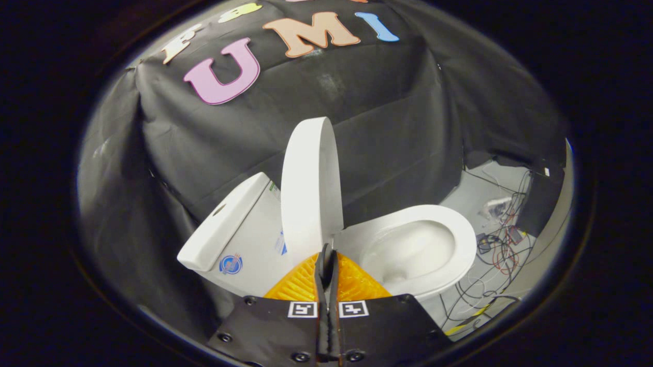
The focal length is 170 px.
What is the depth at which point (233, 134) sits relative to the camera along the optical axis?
55.6 centimetres

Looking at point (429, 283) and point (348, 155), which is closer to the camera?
point (429, 283)

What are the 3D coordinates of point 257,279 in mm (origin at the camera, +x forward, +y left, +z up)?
(259, 136, -212)

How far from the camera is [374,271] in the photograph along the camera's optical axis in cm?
44.3

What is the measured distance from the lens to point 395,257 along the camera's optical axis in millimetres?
464

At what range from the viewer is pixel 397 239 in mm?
451

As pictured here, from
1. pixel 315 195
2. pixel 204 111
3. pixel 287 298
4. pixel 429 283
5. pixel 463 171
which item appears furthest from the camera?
pixel 463 171

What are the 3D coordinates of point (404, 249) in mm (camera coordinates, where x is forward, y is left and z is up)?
(453, -244, -236)

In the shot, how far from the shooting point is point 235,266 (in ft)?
0.77

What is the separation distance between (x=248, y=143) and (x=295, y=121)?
205mm

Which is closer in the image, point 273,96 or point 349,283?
point 349,283

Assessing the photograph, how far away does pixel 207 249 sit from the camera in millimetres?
200

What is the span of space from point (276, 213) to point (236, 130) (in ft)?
1.34

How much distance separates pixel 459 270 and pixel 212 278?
481mm

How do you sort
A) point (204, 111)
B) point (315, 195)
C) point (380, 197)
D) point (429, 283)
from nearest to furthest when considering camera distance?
point (315, 195) → point (429, 283) → point (204, 111) → point (380, 197)

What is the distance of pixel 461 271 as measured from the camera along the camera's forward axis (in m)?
0.23

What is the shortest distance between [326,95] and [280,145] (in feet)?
0.95

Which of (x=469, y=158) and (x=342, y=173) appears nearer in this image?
(x=342, y=173)

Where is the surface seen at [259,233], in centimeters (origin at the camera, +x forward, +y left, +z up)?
(33.1, 14.4, -12.1)

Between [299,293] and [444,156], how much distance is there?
1027mm

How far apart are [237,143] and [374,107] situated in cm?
58.5

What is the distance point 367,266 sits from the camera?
419mm

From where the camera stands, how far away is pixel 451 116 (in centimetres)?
72.1
